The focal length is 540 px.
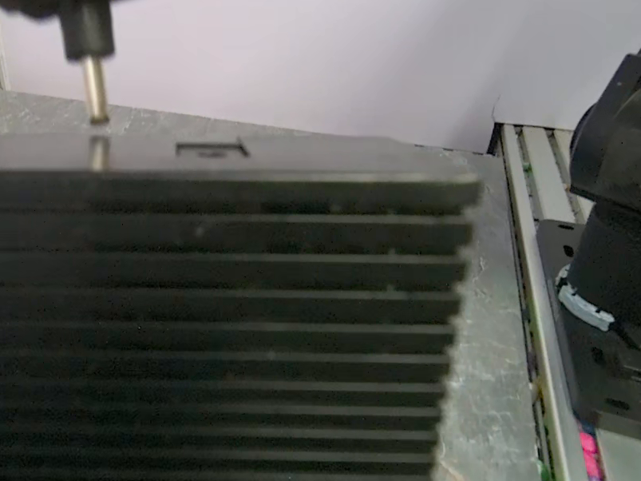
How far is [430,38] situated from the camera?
0.657 meters

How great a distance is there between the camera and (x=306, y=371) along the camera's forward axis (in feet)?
0.213

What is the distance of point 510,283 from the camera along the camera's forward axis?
0.439 meters

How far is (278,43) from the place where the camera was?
0.668 meters

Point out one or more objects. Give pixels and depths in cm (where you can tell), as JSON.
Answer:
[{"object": "switch", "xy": [168, 341]}, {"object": "square port", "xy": [211, 149]}, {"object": "plug", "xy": [87, 34], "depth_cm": 7.5}]

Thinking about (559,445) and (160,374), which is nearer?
(160,374)

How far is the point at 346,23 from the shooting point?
654 millimetres

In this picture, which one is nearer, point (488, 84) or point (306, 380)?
point (306, 380)

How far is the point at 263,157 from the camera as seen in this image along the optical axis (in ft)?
0.208

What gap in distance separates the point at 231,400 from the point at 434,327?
2.4 centimetres

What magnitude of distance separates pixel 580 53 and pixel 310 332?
67.9 centimetres

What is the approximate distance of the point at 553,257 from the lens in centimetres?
46.1

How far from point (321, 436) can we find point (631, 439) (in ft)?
1.054

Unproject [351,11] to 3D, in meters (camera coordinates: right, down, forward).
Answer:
(0.029, -0.245, 0.647)

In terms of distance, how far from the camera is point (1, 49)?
2.389 ft

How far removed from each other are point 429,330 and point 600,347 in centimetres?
34.9

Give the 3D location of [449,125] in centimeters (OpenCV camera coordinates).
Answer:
(13.9, -12.7, 70.2)

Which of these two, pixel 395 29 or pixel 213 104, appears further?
pixel 213 104
